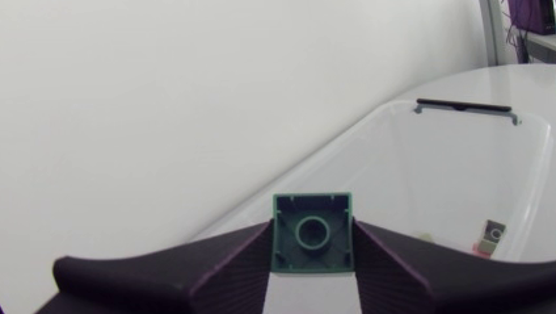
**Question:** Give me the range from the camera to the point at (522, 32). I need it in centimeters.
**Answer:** 90.5

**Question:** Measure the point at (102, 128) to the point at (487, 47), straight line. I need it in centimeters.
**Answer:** 103.7

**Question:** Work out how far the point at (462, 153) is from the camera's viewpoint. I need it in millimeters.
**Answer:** 267

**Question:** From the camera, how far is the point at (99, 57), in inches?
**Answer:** 15.7

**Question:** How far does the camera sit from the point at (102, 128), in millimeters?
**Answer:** 431

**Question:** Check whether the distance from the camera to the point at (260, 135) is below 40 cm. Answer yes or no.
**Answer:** no

